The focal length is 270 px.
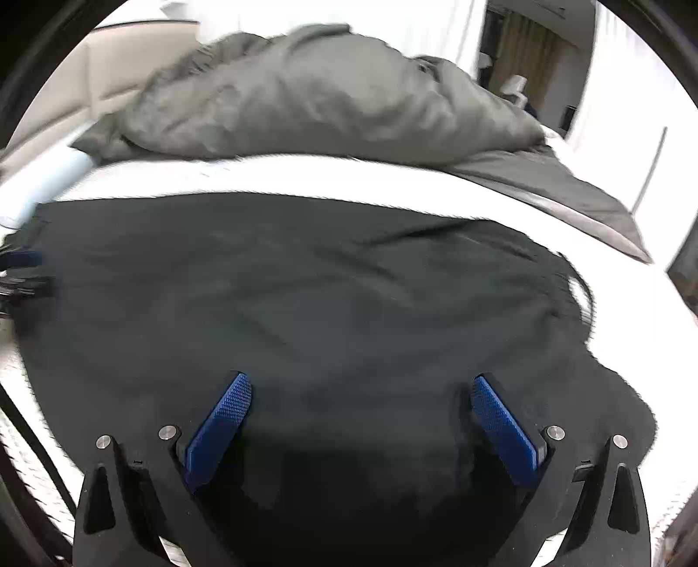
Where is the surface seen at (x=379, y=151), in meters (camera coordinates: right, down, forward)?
(0.041, -0.263, 0.445)

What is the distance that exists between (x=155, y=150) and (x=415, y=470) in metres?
0.775

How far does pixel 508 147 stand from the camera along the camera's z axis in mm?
435

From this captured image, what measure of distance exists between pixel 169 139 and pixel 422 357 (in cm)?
69.2

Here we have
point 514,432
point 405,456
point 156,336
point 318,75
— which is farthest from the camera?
point 318,75

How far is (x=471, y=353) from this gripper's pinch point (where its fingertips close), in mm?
59

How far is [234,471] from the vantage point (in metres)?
0.086

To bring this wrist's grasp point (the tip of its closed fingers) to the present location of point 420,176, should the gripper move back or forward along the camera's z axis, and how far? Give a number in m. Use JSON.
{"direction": "forward", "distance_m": 0.301}

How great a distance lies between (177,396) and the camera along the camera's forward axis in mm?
103

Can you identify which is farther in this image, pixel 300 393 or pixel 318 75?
pixel 318 75

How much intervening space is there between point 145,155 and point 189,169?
290 millimetres

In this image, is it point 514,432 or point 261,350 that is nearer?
point 514,432

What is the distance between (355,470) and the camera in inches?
3.66

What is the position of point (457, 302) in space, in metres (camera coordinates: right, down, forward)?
(0.060, 0.004, 0.153)

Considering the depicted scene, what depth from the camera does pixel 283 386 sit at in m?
0.115

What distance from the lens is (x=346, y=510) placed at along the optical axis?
81 mm

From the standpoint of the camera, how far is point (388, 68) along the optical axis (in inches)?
14.70

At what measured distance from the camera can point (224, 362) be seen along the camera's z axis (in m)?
0.120

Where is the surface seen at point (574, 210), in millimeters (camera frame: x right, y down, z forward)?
(442, -176, 397)

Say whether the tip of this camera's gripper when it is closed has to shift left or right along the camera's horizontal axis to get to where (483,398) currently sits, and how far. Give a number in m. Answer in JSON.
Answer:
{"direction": "right", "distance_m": 0.051}

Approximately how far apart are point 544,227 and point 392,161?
0.298 metres

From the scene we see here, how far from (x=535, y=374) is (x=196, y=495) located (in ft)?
0.528

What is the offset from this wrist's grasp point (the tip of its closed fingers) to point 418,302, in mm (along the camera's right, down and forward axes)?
(34, -33, 24)

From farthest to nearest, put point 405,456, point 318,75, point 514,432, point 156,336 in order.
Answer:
point 318,75
point 156,336
point 405,456
point 514,432

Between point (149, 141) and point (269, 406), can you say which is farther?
point (149, 141)

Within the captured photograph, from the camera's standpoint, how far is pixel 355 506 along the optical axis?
8.2cm

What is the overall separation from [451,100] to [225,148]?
1.463 feet
